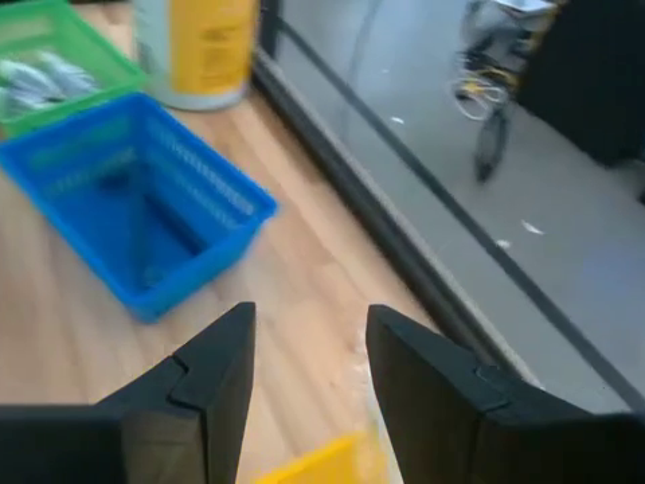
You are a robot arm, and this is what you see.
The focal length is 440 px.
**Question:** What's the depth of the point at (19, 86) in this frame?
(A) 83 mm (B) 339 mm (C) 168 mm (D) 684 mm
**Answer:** (B) 339 mm

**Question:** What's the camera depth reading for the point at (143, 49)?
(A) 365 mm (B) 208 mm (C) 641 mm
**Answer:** (A) 365 mm

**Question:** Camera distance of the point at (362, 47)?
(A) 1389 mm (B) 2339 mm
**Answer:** (B) 2339 mm

